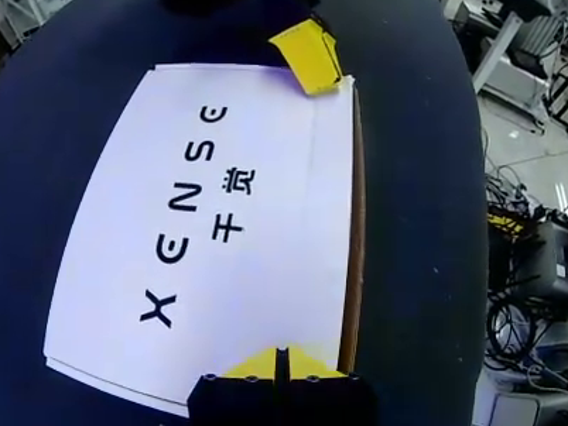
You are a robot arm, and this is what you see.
Q1. So how far away from us is point column 95, row 397 in this picture?
Options: 12.4 cm | 25.2 cm | 35.9 cm | 17.7 cm
A1. 12.4 cm

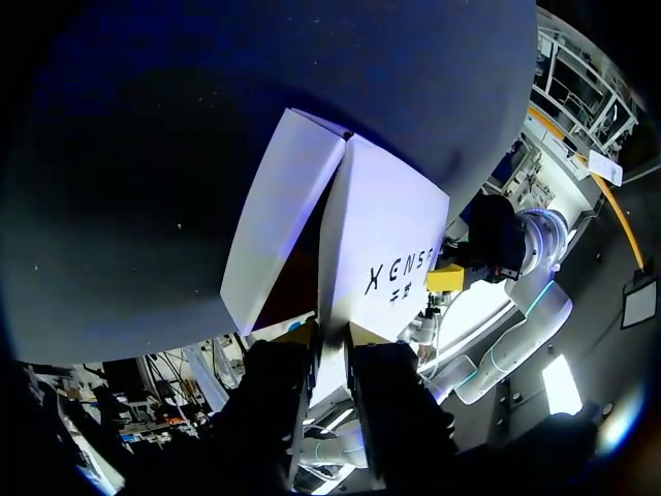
Q2. So how far away from us is point column 454, row 338 in this picture?
Options: 404.8 cm | 598.0 cm | 273.9 cm | 883.6 cm
A2. 404.8 cm

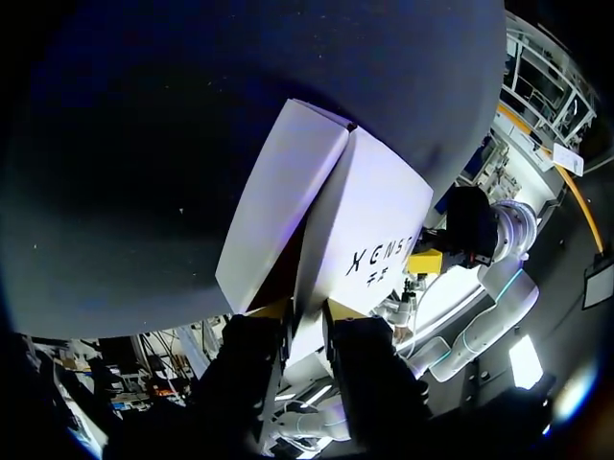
Q3. So how far away from us is point column 332, row 316 in this picture?
Options: 4.6 cm | 8.8 cm
A3. 8.8 cm

